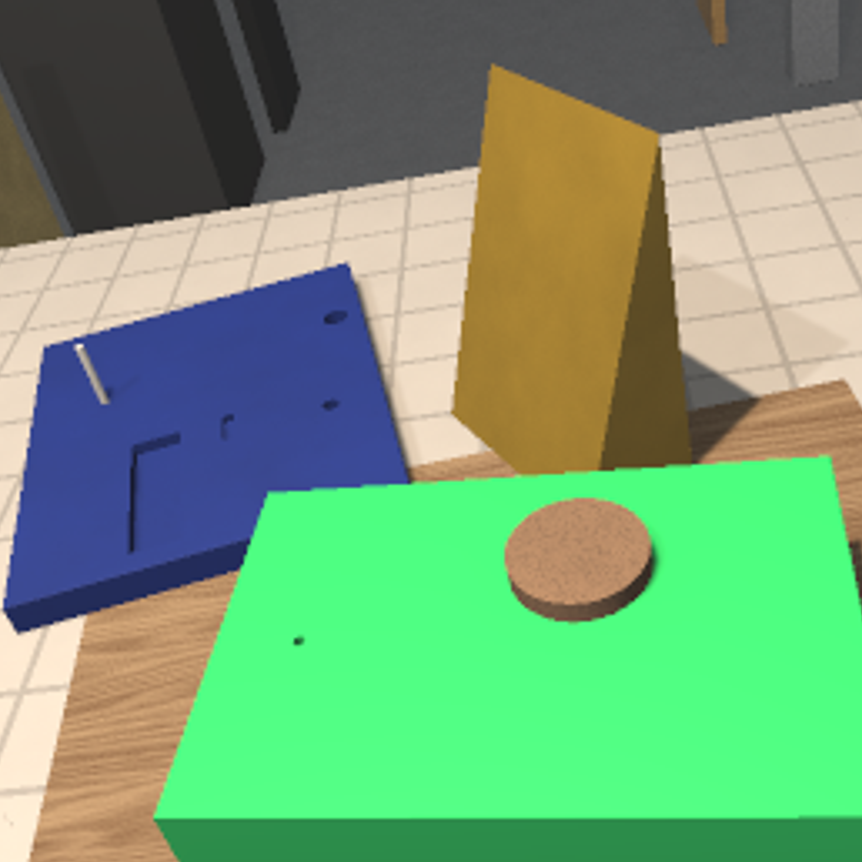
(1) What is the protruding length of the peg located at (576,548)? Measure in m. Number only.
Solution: 0.01
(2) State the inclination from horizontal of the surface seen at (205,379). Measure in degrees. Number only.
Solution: 0
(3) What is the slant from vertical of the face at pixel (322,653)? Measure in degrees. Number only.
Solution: 89
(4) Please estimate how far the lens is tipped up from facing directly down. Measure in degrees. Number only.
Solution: 52
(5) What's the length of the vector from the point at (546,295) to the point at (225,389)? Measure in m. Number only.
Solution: 0.20
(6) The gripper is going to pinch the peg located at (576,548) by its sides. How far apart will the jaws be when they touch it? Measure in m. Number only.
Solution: 0.05
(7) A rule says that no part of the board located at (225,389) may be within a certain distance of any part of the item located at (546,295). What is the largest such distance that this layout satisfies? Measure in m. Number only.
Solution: 0.03
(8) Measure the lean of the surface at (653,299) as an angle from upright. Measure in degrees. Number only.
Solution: 0
